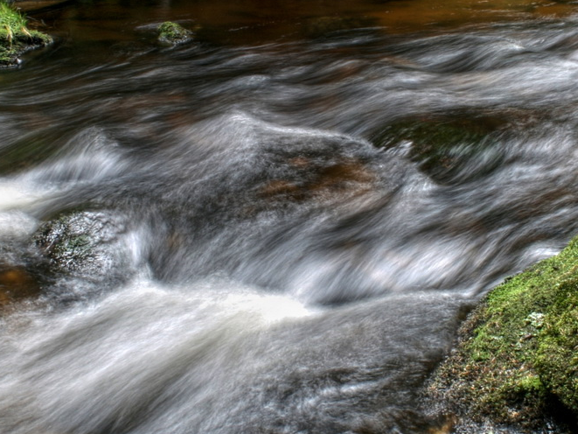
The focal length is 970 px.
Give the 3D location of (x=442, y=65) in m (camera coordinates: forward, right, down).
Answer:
(9.09, 1.45, -1.44)

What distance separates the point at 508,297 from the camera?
419cm

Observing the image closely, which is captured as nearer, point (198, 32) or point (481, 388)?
point (481, 388)

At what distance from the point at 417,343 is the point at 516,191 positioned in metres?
2.09

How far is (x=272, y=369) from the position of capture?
4508 mm

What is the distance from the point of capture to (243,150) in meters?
7.02

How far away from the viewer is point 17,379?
4.86m

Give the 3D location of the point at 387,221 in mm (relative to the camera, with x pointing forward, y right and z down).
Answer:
(5948, 614, 29)

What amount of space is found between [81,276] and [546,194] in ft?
9.15

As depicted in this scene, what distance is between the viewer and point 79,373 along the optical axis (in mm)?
4876

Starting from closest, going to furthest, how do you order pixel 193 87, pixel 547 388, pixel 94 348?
1. pixel 547 388
2. pixel 94 348
3. pixel 193 87

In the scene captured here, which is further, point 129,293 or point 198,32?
point 198,32

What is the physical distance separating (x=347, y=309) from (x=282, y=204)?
4.59 ft

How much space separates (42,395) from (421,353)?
5.69 feet

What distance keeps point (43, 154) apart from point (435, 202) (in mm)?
3177

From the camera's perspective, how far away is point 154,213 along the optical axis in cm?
642

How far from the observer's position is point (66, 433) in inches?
175

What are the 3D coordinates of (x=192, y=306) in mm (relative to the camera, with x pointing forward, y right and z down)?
(5478, -488, 485)

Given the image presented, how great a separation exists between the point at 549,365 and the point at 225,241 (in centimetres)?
283

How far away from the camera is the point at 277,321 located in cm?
509

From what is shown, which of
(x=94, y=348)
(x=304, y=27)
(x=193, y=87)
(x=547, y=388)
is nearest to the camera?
(x=547, y=388)

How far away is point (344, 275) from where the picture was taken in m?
5.43

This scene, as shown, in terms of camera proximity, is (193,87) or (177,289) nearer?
(177,289)
